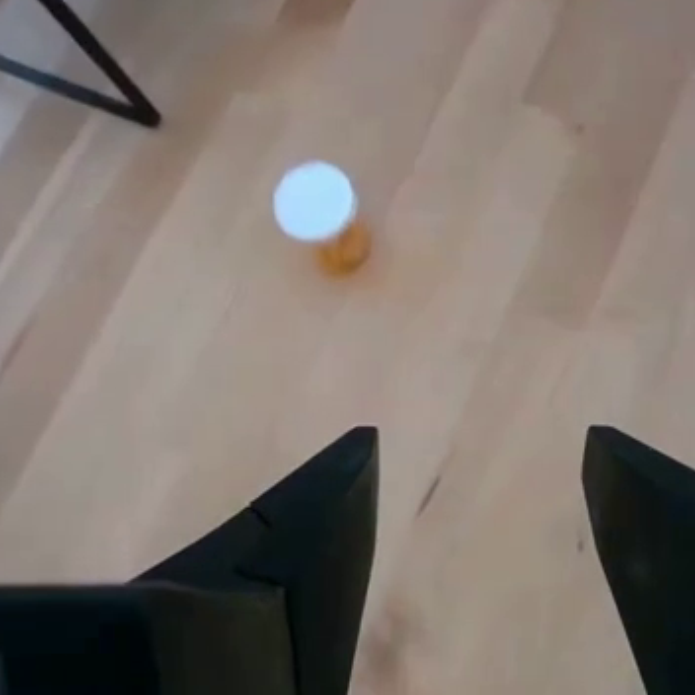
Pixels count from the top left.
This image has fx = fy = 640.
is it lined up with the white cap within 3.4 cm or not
No

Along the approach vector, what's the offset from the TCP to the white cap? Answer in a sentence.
The axial distance from the jaws to the white cap is 25.9 cm.

